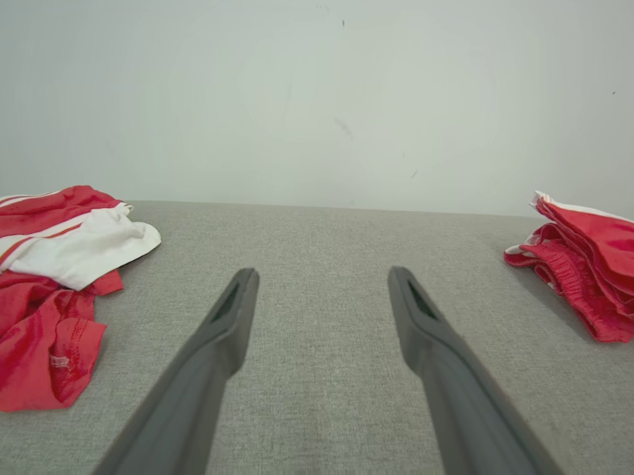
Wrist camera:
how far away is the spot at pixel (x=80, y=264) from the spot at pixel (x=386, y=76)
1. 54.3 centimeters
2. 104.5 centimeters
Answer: 1
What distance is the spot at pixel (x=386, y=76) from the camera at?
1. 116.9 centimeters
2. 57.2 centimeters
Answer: 2
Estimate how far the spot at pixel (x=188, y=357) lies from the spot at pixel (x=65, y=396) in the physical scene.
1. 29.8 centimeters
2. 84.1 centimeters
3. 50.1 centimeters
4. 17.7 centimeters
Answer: 4
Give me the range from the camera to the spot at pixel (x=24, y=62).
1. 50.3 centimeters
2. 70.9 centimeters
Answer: 1
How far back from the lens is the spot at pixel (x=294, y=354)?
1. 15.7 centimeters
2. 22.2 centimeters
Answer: 2
